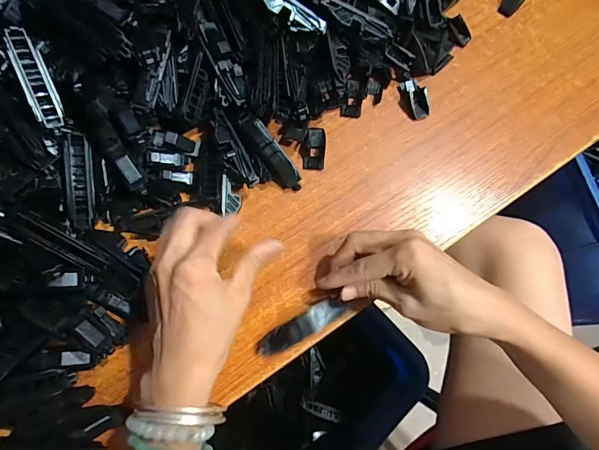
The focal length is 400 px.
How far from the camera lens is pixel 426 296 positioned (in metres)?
0.273

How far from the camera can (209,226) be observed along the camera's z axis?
0.287 metres

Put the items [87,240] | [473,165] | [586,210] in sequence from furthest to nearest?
[586,210], [473,165], [87,240]

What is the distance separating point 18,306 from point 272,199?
0.709 feet

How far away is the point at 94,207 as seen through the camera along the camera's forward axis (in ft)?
1.037

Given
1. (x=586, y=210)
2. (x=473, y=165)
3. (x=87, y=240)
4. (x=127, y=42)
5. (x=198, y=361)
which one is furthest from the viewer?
(x=586, y=210)

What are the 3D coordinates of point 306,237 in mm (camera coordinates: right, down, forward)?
(6, 11, 355)

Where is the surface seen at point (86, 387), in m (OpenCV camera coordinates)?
(-0.165, 0.126, 0.306)

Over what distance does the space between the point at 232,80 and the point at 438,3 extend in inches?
8.55

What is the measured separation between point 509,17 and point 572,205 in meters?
0.465

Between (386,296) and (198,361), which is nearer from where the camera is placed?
(198,361)

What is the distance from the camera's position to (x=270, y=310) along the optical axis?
33.5 centimetres

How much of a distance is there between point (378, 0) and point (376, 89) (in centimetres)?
8.3

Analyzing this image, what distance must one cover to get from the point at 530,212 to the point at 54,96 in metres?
0.856

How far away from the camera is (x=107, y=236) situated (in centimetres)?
33.8

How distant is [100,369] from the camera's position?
31.6 cm

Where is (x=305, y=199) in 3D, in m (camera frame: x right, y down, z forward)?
(0.006, -0.024, 0.364)

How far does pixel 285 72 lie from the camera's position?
0.353m

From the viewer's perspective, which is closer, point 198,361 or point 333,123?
point 198,361

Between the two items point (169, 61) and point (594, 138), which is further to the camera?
point (594, 138)

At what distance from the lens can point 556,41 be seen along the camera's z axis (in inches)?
16.19

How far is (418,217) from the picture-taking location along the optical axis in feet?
1.185

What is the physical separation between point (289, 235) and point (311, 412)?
1.411 ft
